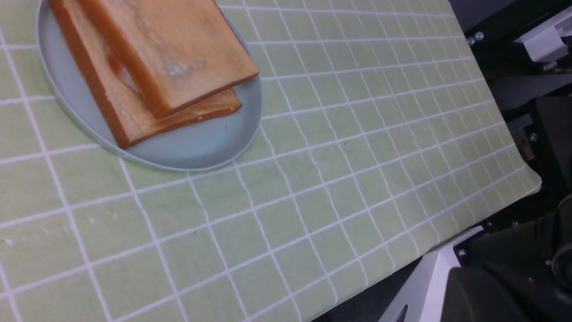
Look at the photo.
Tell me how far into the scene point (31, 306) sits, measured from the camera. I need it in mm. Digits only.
284

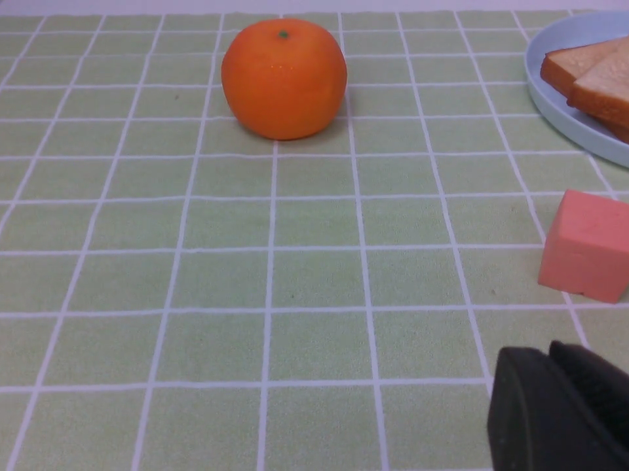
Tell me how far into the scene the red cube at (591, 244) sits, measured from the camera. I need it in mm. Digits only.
261

